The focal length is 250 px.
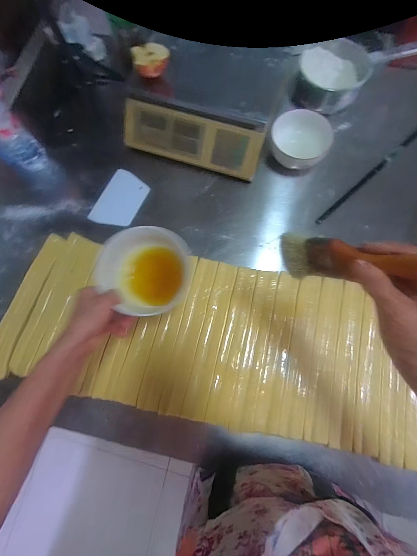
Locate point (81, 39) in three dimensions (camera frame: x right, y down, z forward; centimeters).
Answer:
(-35.5, -66.6, 70.0)

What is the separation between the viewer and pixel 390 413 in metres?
0.469

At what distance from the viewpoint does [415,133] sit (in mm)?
653

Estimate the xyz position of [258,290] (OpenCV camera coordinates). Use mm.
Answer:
(107, 26, 539)

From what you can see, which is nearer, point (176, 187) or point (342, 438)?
point (342, 438)

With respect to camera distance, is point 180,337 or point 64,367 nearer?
point 64,367

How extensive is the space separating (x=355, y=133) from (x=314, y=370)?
0.607 metres

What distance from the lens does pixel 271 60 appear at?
0.573 meters

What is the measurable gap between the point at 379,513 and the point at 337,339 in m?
0.298

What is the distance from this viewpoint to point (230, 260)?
56.0cm

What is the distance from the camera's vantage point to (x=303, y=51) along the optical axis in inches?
25.01

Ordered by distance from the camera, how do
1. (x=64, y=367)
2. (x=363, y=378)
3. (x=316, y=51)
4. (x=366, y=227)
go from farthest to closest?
(x=316, y=51) > (x=366, y=227) > (x=363, y=378) > (x=64, y=367)

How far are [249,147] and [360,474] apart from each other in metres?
0.676

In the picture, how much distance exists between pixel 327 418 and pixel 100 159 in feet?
2.849

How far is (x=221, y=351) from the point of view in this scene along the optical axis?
51.1cm

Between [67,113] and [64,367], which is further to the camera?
[67,113]

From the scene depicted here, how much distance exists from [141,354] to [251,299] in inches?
10.00

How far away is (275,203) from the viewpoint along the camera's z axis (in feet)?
2.009

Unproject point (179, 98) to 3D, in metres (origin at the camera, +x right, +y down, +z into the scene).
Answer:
(-0.067, -0.409, 0.571)

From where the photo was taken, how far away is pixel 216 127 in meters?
0.563

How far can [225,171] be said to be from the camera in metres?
0.605

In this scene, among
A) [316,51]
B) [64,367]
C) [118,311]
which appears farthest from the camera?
[316,51]

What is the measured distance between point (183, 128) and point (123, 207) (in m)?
0.234
